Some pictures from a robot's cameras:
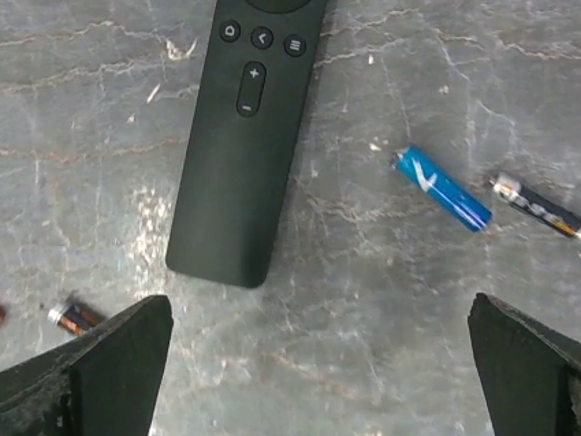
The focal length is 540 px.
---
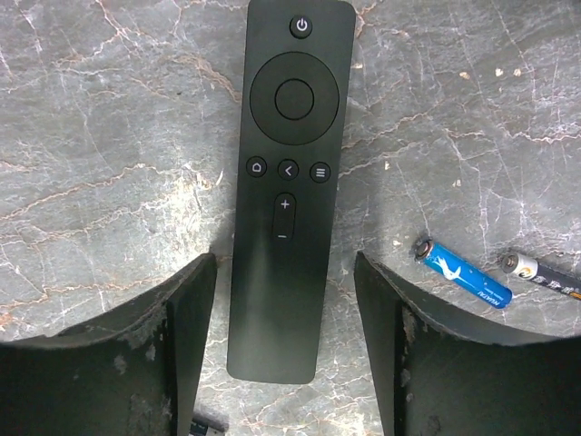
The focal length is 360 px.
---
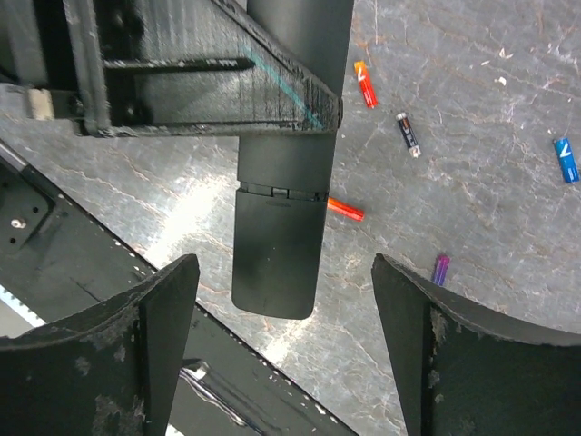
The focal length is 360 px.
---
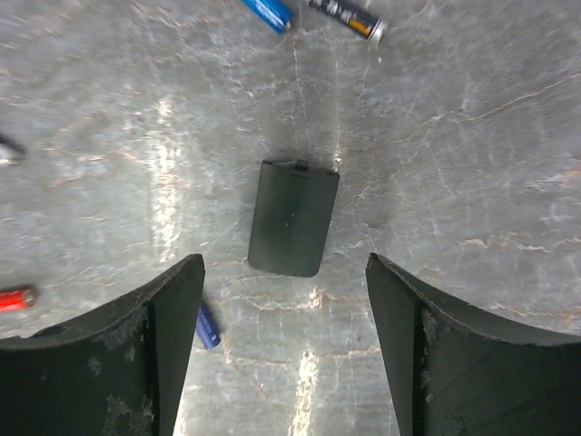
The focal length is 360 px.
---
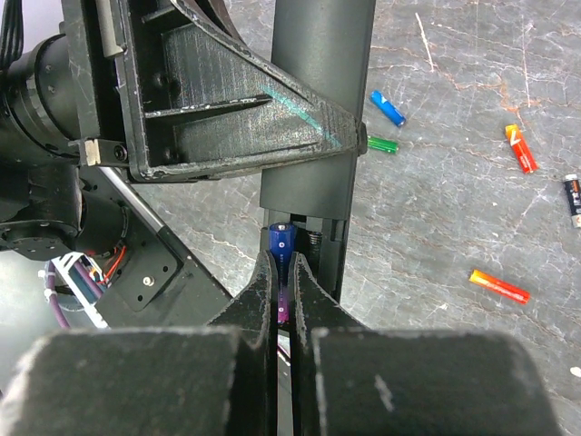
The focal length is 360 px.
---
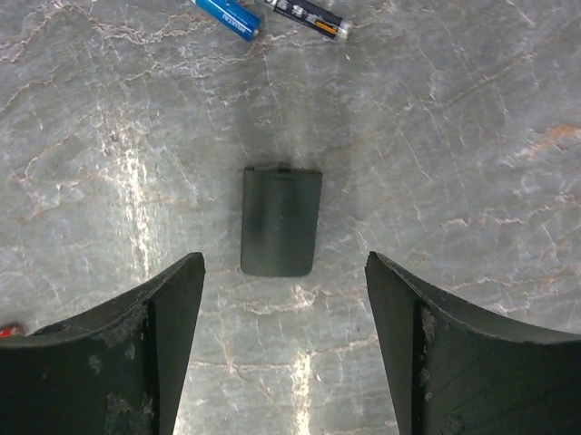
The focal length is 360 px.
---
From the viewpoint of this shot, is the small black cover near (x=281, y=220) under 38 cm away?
yep
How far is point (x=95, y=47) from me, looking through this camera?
about 15.1 cm
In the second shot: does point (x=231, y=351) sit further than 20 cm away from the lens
nope
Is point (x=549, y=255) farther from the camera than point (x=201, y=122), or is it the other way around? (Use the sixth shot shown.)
point (x=549, y=255)
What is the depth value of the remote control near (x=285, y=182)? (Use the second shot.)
about 13.3 cm
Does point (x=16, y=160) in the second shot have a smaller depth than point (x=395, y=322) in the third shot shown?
nope
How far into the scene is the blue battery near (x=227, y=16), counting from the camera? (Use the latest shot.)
about 14.4 cm
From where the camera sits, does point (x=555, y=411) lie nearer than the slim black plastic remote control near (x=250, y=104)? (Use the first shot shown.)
yep
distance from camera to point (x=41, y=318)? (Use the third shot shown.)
about 36.3 cm
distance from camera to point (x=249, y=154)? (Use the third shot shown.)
about 14.1 cm
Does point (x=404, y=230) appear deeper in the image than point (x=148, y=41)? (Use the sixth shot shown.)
yep
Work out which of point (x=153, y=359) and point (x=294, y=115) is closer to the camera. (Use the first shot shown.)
point (x=153, y=359)
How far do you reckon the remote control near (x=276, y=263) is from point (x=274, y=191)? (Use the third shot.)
about 3.1 cm
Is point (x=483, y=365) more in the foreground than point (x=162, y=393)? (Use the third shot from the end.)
yep
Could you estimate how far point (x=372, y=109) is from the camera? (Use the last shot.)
about 17.0 cm
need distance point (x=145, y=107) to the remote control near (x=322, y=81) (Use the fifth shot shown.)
about 6.8 cm
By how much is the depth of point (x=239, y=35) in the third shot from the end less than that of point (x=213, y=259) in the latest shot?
3.2 cm
